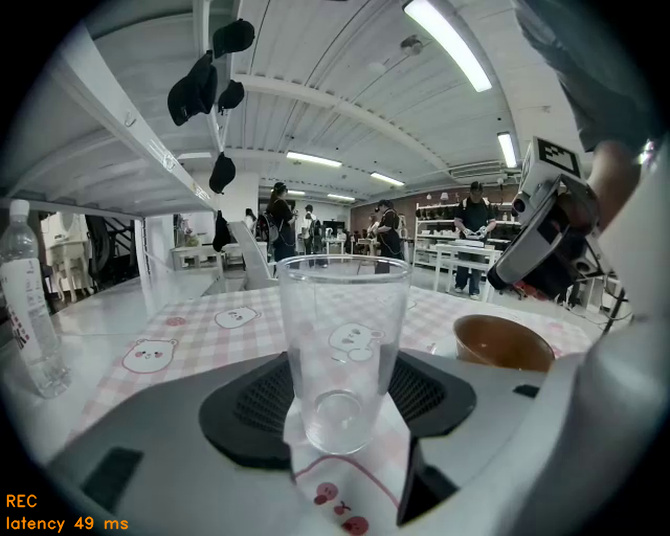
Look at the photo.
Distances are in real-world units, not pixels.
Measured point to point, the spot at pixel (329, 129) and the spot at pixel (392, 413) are 358cm apart.
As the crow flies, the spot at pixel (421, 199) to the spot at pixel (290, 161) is 390cm.
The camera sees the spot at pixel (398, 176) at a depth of 419cm.
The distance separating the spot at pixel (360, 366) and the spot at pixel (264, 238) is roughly 199cm.
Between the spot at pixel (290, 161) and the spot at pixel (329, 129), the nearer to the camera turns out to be the spot at pixel (329, 129).
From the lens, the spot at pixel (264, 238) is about 179cm away.
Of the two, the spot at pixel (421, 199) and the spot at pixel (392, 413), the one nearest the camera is the spot at pixel (392, 413).
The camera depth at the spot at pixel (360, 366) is 7cm.
